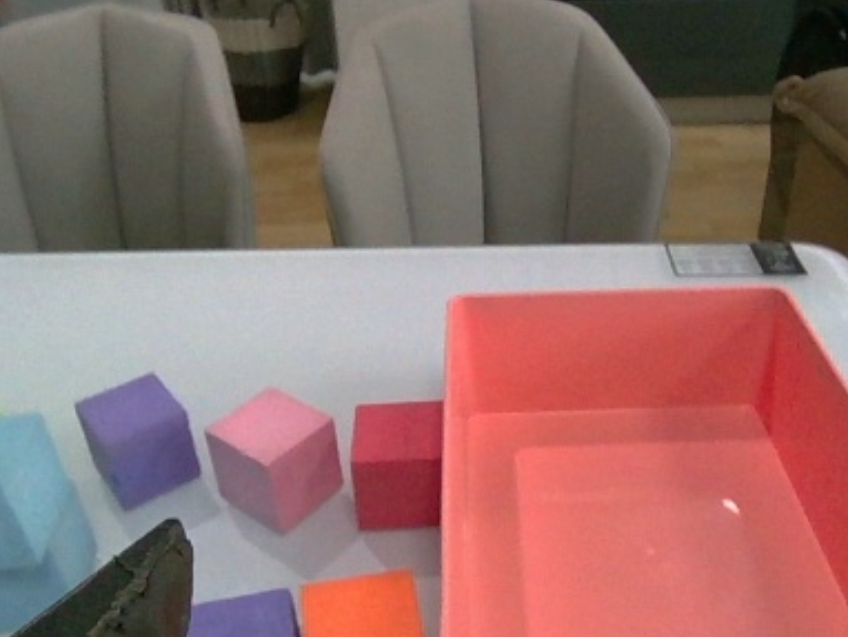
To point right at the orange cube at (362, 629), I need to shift 2.7 in to the left and 10.6 in down.
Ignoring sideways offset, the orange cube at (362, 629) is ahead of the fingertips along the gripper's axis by 9.4 in.
